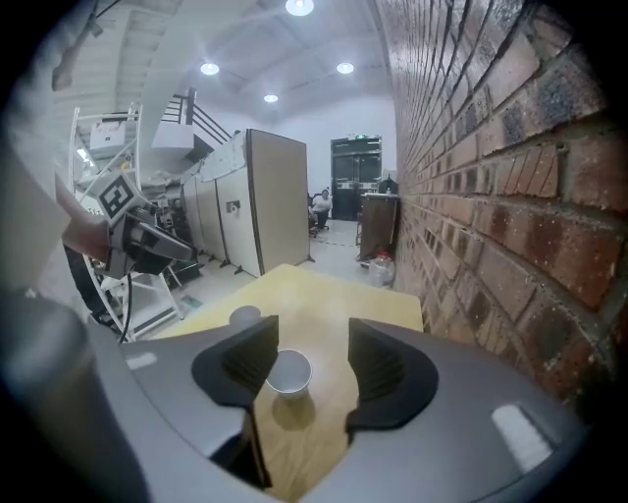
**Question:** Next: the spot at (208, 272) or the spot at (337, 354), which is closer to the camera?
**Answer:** the spot at (337, 354)

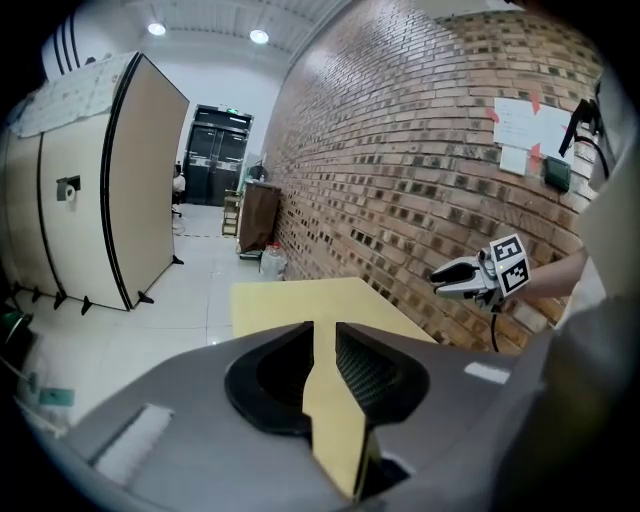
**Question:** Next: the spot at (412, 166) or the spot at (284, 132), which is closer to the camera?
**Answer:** the spot at (412, 166)

